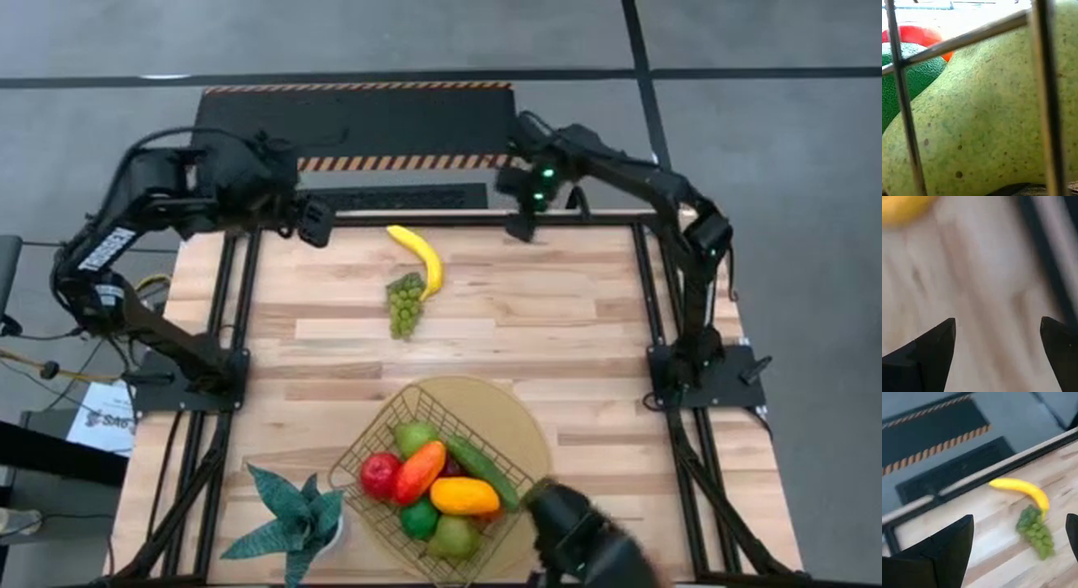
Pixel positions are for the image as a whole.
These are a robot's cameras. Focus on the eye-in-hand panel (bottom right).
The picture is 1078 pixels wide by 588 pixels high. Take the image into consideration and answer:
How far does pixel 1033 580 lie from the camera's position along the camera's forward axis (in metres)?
0.43

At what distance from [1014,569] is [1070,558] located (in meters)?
0.16

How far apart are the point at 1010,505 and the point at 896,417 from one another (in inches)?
68.06

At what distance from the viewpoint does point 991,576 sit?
0.45 m

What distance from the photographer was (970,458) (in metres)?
0.92

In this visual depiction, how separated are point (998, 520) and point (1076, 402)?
1.89 m

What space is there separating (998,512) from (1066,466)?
10.90 inches

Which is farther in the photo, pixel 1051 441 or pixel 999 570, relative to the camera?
pixel 1051 441

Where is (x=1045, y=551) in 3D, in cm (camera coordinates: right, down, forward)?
(16.6, 15.7, 42.6)

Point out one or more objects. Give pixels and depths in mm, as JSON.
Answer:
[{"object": "grapes", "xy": [1035, 531], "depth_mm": 441}, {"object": "banana", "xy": [1022, 490], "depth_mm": 509}]

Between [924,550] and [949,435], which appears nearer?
[924,550]

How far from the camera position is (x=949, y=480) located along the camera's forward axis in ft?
2.86

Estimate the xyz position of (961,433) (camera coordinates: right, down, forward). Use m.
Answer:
(-0.168, -0.532, 1.692)

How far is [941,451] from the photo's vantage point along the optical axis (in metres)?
1.63

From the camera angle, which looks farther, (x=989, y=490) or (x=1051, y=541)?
(x=989, y=490)

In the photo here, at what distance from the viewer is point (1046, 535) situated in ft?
1.41

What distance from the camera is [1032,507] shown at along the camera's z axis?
491mm

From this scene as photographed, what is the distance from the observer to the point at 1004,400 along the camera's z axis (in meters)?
1.84
